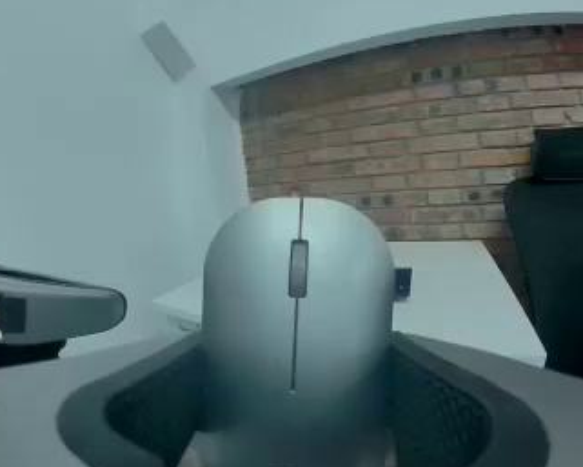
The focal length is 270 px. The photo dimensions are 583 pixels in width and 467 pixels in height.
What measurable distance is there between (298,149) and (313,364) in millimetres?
1023

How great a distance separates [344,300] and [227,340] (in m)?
0.04

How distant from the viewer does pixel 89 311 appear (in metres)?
0.14

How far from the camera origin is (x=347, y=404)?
79 millimetres

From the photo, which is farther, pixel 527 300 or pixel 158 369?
pixel 527 300

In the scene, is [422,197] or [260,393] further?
[422,197]

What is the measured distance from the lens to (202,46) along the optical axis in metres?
0.90

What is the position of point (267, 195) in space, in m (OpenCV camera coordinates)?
(-0.100, -0.160, 1.143)

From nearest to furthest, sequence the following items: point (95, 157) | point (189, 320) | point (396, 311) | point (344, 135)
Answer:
1. point (396, 311)
2. point (189, 320)
3. point (95, 157)
4. point (344, 135)

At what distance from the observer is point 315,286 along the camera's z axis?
80mm

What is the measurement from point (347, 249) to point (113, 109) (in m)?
1.02

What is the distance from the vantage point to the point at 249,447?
0.08m

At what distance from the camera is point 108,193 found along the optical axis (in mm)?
791

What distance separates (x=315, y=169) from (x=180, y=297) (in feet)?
2.12

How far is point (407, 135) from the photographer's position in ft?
2.75

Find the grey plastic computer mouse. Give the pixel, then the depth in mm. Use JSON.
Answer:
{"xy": [293, 346], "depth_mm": 76}

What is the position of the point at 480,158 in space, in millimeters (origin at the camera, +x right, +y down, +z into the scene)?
(601, -227, 749)

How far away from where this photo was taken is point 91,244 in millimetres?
751
